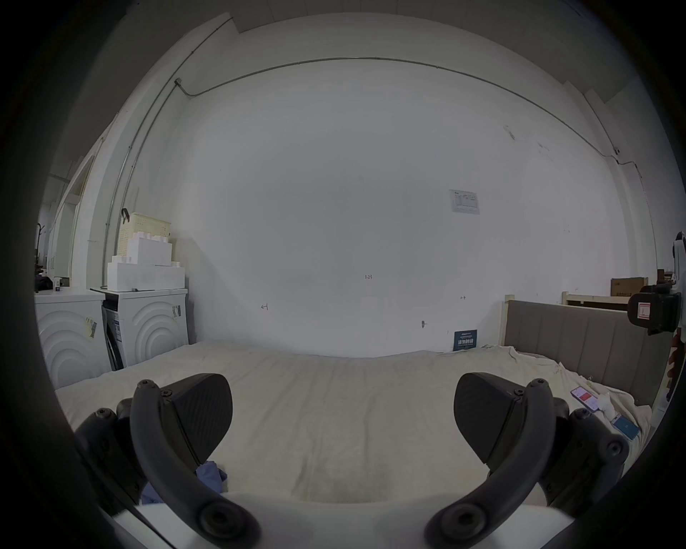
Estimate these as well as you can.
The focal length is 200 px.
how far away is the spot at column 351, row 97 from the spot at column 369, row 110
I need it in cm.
Around 22.5 centimeters.
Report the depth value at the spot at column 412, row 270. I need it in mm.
Around 1162 millimeters.
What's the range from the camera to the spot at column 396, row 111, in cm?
Around 119.9 centimeters.
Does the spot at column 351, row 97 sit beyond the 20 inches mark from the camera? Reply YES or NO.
YES.
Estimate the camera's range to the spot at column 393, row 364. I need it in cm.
Around 95.5 centimeters.
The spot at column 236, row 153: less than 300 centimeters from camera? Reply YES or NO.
YES.
